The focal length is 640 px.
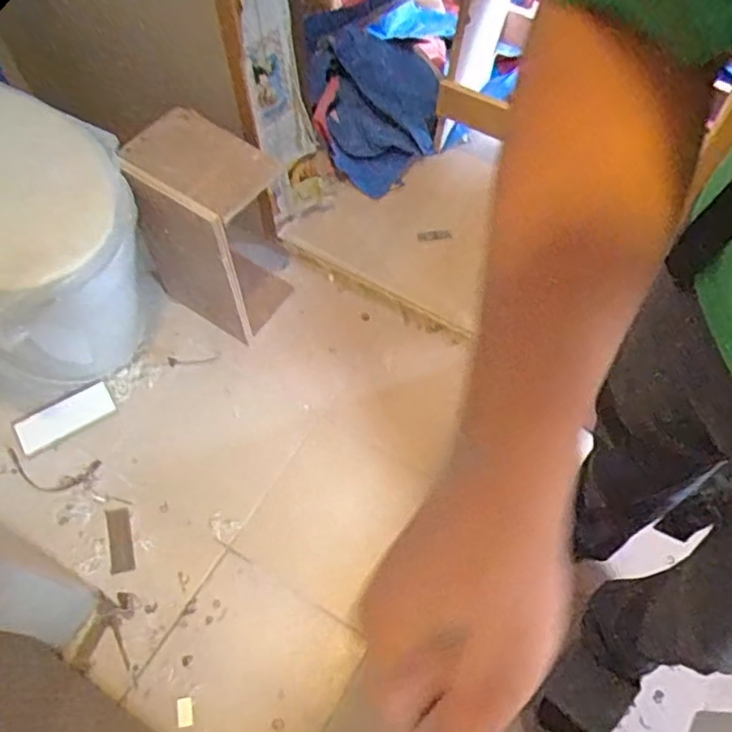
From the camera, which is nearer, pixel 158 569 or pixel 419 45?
pixel 158 569

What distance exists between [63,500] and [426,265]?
2.957ft

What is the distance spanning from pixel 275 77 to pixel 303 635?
3.241ft

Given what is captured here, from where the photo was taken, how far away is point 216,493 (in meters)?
1.195

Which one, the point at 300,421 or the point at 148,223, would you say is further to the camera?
the point at 300,421

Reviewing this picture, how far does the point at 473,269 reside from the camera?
148.7cm

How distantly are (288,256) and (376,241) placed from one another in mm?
206

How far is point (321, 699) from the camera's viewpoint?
103.4cm

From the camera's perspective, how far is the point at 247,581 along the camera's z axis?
1120 mm

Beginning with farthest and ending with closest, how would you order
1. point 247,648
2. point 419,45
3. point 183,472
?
1. point 419,45
2. point 183,472
3. point 247,648

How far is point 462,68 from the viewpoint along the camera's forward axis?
1391mm

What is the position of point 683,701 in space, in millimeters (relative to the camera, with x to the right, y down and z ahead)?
(514, 543, 1027)

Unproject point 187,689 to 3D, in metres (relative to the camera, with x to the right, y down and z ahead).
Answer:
(-0.291, 0.526, 1.032)

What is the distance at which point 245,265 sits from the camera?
51.60 inches

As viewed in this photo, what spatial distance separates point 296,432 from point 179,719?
0.522 metres

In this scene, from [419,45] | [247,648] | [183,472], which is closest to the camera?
[247,648]

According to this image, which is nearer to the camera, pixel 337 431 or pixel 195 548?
pixel 195 548

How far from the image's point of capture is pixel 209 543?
115.2 cm

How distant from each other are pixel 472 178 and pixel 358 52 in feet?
1.459

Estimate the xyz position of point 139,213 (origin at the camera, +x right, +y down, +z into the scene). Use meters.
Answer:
(-0.390, -0.264, 1.095)

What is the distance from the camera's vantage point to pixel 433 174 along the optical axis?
4.956 ft

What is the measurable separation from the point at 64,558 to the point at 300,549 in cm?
42.0

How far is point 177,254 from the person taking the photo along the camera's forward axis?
117.5 centimetres
